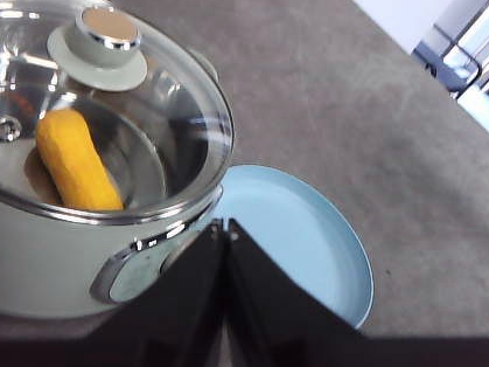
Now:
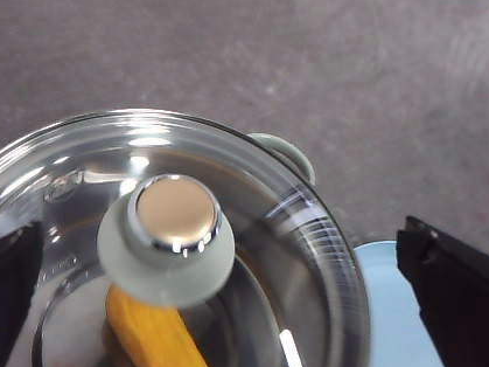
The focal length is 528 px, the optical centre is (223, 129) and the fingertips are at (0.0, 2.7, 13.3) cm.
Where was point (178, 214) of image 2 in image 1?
[111, 29]
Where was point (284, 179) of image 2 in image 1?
[192, 71]
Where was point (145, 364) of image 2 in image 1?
[60, 162]
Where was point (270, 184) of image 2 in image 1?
[180, 73]
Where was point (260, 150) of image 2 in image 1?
[180, 48]
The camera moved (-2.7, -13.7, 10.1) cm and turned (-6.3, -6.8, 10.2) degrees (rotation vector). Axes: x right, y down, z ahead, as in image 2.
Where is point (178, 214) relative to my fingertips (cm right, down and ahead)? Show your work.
Match in image 1: (111, 29)
Lens distortion: small
Corrected for the turn = (111, 29) rotated by (6.3, 6.8, -10.2) degrees = (152, -14)
Shift in y = -14 - 214 = -228 px
Pixels from centre = -14 - 129 = -143 px
Depth = (focal length * move down - pixels from centre * move ahead) / shift = (528 * (-13.7) - (-143) * 10.1) / (-228) = (-7233.6 - (-1444.3)) / (-228) = -5789.3 / (-228) = 25.4 cm
Right of the camera = (x - centre x) * depth / focal length = (178 - 223) * 25.4 / 528 = -2.2 cm
Down from the camera = (y - centre y) * depth / focal length = (214 - 129) * 25.4 / 528 = 4.1 cm
From the fingertips = (right, down, depth) - fingertips = (-2.2, 4.1, 25.4) - (0.0, 2.7, 13.3) = (-2.2, 1.4, 12.1) cm
Between the fingers? no
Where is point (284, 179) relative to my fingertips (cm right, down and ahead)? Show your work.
Match in image 1: (192, 71)
Lens distortion: small
Corrected for the turn = (192, 71) rotated by (6.3, 6.8, -10.2) degrees = (239, 13)
Shift in y = 13 - 179 = -166 px
Pixels from centre = 13 - 129 = -116 px
Depth = (focal length * move down - pixels from centre * move ahead) / shift = (528 * (-13.7) - (-116) * 10.1) / (-166) = (-7233.6 - (-1171.6)) / (-166) = -6062 / (-166) = 36.5 cm
Right of the camera = (x - centre x) * depth / focal length = (284 - 223) * 36.5 / 528 = 4.2 cm
Down from the camera = (y - centre y) * depth / focal length = (179 - 129) * 36.5 / 528 = 3.5 cm
From the fingertips = (right, down, depth) - fingertips = (4.2, 3.5, 36.5) - (0.0, 2.7, 13.3) = (4.2, 0.8, 23.2) cm
Between the fingers? no
